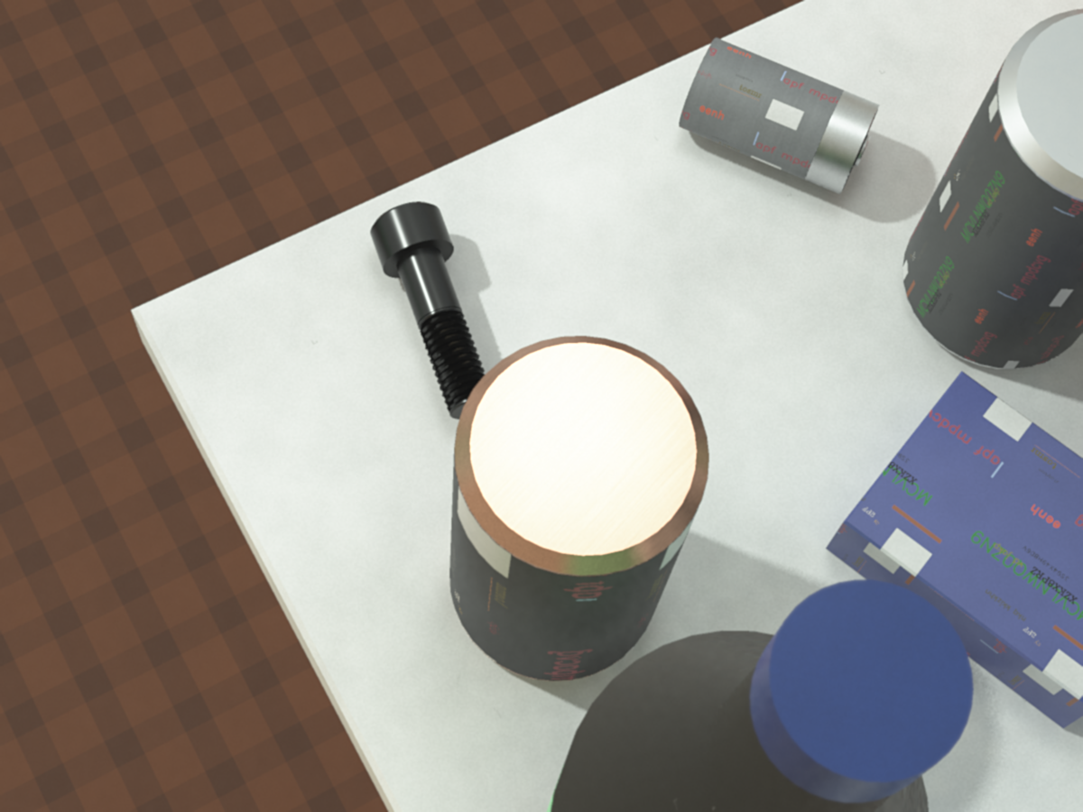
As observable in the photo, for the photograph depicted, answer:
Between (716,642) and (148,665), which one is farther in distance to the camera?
(148,665)

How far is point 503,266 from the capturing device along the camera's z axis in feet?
2.043

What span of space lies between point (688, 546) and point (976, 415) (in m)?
0.100

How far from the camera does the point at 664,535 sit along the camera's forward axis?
0.463 m

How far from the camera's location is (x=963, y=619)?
22.07 inches

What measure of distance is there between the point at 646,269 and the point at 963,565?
0.148 m

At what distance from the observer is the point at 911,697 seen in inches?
10.46

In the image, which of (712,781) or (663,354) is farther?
(663,354)

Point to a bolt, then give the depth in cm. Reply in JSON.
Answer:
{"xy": [430, 294], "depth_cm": 59.5}

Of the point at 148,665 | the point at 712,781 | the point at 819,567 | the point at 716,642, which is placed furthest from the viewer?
the point at 148,665

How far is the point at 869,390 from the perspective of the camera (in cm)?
61.3

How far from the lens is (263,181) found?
153.2cm

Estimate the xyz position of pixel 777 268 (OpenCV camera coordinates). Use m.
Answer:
(0.081, -0.047, 0.629)

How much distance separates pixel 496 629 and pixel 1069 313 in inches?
8.11

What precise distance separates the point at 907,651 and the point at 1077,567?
0.316 meters

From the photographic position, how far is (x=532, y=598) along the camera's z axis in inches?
19.18

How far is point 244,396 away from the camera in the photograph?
1.968 feet

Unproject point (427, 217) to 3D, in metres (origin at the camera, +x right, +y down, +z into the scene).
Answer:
(-0.037, -0.062, 0.602)
